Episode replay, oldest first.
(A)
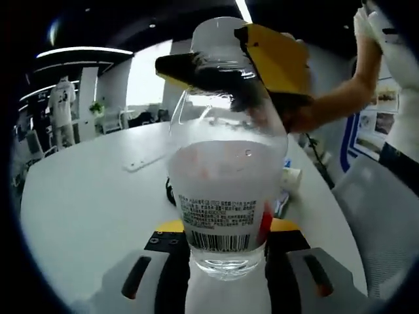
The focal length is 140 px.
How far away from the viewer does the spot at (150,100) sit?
3.052 m
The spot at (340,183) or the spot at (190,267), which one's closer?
the spot at (190,267)
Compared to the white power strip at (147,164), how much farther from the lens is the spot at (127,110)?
2.143 m
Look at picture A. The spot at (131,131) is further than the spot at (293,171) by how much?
0.460 m
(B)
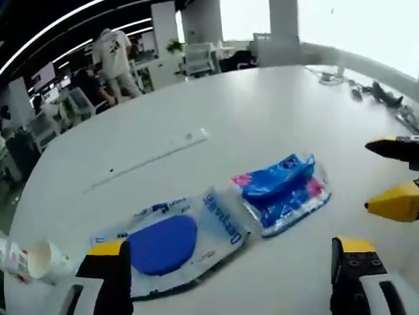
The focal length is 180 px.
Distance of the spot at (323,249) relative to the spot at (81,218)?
0.408 m
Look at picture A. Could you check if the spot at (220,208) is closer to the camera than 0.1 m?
yes
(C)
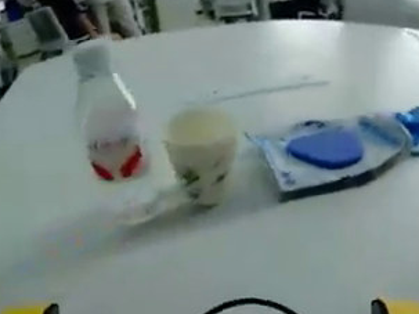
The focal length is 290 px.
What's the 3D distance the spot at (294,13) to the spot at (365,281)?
2.650 m
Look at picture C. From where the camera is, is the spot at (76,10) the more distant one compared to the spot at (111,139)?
yes
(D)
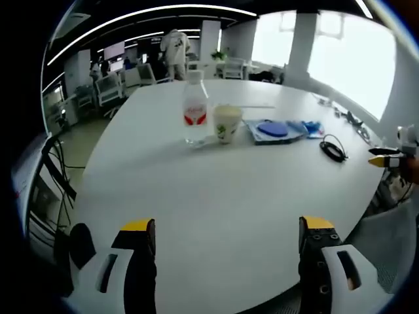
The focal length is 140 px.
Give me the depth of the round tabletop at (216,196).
0.240 m
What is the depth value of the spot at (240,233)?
0.193 m
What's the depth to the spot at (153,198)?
0.221 m
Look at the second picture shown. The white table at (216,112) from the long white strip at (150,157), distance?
0.236 m
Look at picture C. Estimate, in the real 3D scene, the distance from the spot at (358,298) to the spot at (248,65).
0.538 m
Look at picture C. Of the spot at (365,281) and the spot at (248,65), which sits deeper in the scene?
the spot at (248,65)
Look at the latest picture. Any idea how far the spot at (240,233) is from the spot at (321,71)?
2.969 m
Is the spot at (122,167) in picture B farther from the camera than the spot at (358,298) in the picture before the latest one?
yes
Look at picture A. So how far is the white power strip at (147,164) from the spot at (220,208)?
0.400 m
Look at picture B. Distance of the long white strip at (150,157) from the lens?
0.378 m
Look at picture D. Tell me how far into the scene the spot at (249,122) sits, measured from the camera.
0.416 m
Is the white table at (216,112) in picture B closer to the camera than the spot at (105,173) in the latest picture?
no
